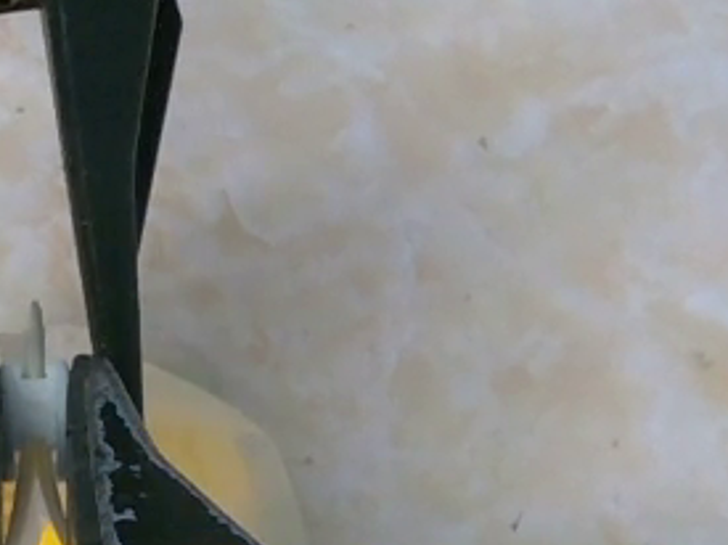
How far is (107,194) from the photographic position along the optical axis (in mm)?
140

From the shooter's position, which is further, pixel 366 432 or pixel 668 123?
pixel 668 123

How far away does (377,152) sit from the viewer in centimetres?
41.7

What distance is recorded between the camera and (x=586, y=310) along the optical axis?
41.4cm

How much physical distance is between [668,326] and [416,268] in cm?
8.4

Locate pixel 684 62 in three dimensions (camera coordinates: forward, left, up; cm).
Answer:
(44.5, -11.0, 7.6)

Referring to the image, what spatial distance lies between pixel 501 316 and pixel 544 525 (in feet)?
0.23

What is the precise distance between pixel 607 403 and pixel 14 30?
24.3 cm

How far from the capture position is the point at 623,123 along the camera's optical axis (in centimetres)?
43.5

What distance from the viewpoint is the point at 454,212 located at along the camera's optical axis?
1.363ft

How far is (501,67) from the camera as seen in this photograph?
1.421 ft

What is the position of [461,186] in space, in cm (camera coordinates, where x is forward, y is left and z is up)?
(41.9, -3.2, 3.0)

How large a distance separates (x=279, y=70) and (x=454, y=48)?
64mm

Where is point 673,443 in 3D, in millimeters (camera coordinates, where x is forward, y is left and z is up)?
(407, -96, -55)

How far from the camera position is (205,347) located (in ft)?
1.27

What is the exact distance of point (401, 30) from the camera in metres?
0.43

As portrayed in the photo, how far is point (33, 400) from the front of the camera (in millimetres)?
125

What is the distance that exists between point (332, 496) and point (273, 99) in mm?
140
